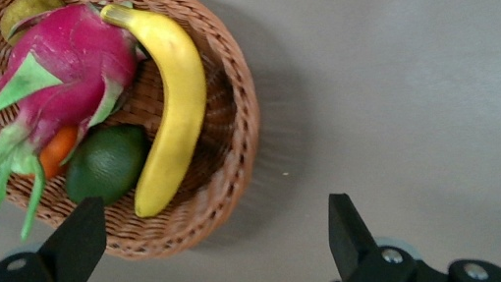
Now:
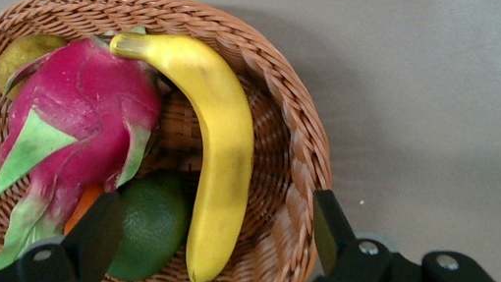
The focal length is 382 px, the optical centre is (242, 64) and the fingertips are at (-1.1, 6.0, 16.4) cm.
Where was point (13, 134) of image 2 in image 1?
[11, 70]
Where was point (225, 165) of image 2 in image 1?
[178, 123]
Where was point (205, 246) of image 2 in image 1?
[152, 186]
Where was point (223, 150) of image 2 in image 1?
[178, 111]
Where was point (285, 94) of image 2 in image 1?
[233, 74]
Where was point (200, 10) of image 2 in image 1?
out of view
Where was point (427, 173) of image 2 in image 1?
[339, 155]
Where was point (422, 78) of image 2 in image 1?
[348, 80]
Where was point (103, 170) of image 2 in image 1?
[79, 112]
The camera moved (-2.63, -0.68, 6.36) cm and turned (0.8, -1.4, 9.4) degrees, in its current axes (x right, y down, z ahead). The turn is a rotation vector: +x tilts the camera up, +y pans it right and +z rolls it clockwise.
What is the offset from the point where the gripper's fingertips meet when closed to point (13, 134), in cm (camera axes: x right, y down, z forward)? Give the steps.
Match in image 1: (11, 70)
Lens distortion: small
Corrected for the turn = (11, 70) rotated by (-0.8, 1.4, -9.4) degrees = (28, 112)
Disparity in y = 112 - 134 = -22 px
Pixels from centre = 112 - 64 = 48 px
Depth = (focal length * move down - pixels from centre * move ahead) / disparity = (382 * (-0.68) - 48 * 6.36) / (-22) = (-259.76 - 305.28) / (-22) = -565.04 / (-22) = 25.7 cm
Right of the camera: about -15.6 cm
Down from the camera: about 4.7 cm
Offset = (right, down, depth) - fingertips = (-15.6, 4.7, 25.7) - (-1.1, 6.0, 16.4) = (-14.5, -1.3, 9.3) cm
Would closing now pinch that exact spot? no
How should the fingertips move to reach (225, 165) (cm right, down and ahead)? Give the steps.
Match in image 1: (178, 123)
Lens distortion: small
Corrected for the turn = (178, 123) rotated by (-0.8, 1.4, -9.4) degrees = (198, 137)
Disparity in y = 137 - 165 = -28 px
Pixels from centre = 137 - 64 = 73 px
Depth = (focal length * move down - pixels from centre * move ahead) / disparity = (382 * (-0.68) - 73 * 6.36) / (-28) = (-259.76 - 464.28) / (-28) = -724.04 / (-28) = 25.9 cm
Right of the camera = (x - centre x) * depth / focal length = (225 - 242) * 25.9 / 382 = -1.2 cm
Down from the camera = (y - centre y) * depth / focal length = (165 - 64) * 25.9 / 382 = 6.8 cm
Offset = (right, down, depth) - fingertips = (-1.2, 6.8, 25.9) - (-1.1, 6.0, 16.4) = (-0.1, 0.8, 9.5) cm
Would closing now pinch that exact spot? no
